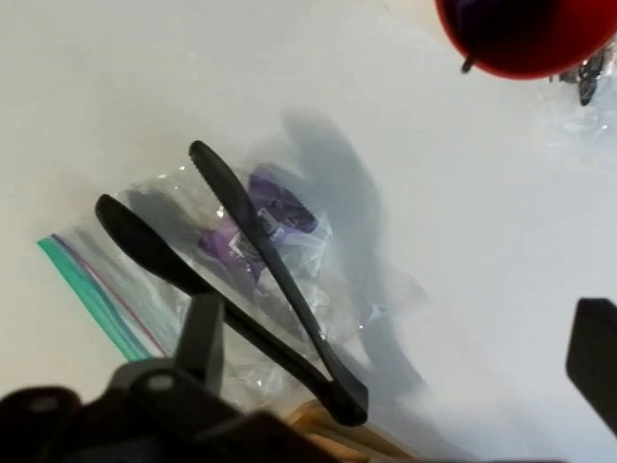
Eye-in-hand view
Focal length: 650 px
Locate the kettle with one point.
No kettle in this image.

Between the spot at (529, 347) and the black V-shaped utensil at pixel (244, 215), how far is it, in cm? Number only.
24.8

